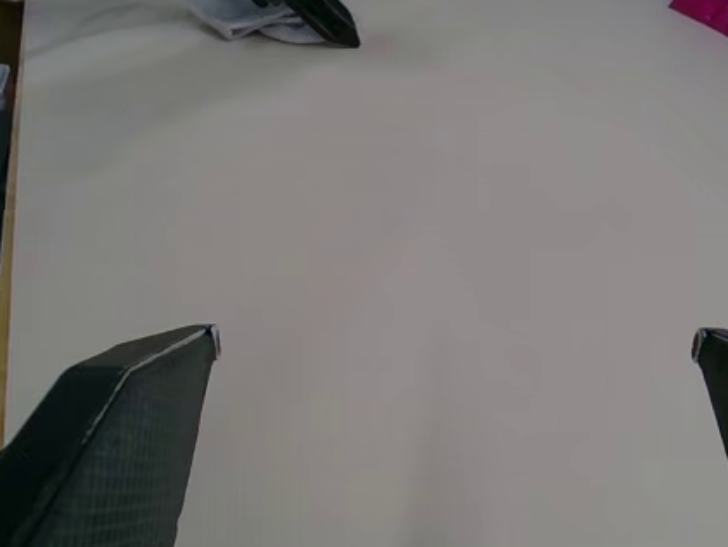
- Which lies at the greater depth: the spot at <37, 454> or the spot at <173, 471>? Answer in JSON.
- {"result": "spot at <173, 471>"}
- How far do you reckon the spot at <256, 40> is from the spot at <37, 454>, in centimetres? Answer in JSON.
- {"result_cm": 47.1}
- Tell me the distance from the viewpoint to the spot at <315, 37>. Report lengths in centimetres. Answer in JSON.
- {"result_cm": 50.5}
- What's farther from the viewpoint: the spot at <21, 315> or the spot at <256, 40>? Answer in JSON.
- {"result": "spot at <256, 40>"}
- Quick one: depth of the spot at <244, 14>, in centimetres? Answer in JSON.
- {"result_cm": 49.2}
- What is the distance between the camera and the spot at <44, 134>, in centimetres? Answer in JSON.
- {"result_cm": 35.4}
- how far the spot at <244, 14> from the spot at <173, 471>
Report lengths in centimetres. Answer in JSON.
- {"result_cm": 46.0}
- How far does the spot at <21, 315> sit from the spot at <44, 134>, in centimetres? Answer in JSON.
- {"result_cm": 14.6}
